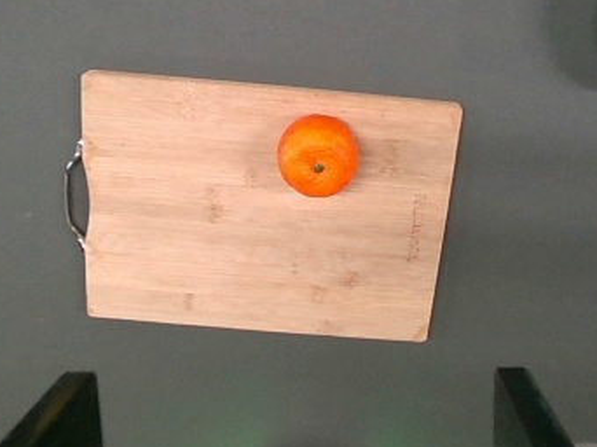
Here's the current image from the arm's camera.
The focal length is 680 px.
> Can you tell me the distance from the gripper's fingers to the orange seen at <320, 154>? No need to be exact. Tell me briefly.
The orange seen at <320, 154> is located 0.38 m from the end effector's fingertips.
